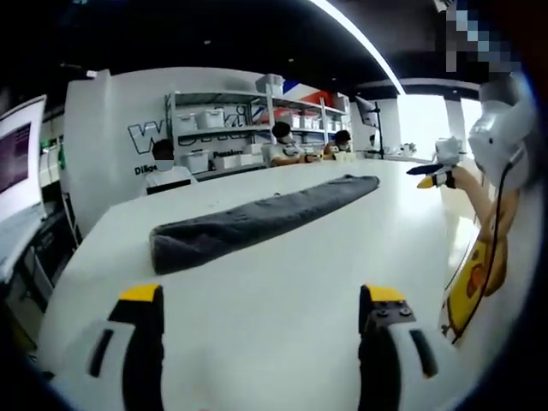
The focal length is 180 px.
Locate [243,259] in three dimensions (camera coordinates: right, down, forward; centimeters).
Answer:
(-4.0, 8.1, 26.5)

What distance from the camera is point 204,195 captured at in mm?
728

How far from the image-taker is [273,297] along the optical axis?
0.183 meters

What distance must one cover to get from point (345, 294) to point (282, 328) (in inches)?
3.07

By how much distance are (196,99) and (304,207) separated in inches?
106.95

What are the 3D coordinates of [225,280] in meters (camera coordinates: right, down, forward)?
(-0.058, 0.097, 0.217)

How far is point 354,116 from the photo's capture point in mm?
4858

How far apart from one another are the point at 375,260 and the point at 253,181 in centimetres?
75.8

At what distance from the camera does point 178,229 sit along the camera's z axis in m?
0.305

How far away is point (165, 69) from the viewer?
1.890m

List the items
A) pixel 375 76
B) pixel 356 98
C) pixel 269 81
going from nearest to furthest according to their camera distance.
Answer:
pixel 356 98 < pixel 269 81 < pixel 375 76

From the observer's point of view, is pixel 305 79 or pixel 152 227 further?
pixel 305 79

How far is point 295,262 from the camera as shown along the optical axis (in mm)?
244

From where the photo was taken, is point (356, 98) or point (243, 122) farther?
point (243, 122)

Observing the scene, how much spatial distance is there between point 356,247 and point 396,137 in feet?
20.106

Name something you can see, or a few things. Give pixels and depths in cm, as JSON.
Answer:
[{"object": "white table", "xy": [282, 342], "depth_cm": 12.4}, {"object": "grey towel", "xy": [257, 221], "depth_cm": 31.3}]

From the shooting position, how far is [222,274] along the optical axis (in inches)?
9.03

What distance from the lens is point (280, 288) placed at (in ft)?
0.644
